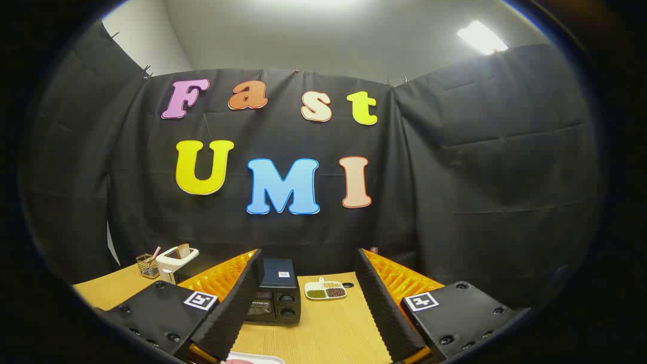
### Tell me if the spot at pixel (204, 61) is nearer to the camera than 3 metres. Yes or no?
Yes.

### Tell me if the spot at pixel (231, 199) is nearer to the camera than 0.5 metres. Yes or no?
No.

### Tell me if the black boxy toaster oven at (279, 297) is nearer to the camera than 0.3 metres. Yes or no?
No.

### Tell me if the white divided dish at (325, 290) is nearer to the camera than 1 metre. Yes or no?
Yes.

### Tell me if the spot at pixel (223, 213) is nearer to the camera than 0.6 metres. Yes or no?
No.

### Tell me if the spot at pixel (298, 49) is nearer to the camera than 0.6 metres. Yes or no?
No.

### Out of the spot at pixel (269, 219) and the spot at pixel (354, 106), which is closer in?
The spot at pixel (269, 219), I think.

